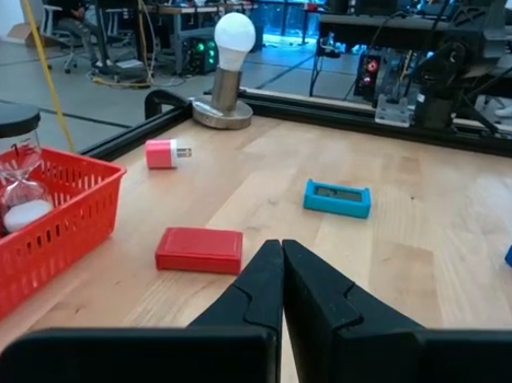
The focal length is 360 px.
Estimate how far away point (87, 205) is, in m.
0.242
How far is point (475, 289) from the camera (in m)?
0.255
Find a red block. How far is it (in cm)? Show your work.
Location: (194, 250)
Opposite edges: (158, 247), (241, 253)
Size in pixels = √((241 - 158)² + (253 - 247)²) = 83 px
Actual size ≈ 6.0 cm
Depth = focal length × actual size / size in pixels = 360 × 6.0 / 83 = 26.0 cm
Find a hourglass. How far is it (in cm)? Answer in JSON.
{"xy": [2, 125], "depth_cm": 22.7}
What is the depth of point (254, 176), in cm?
39.4
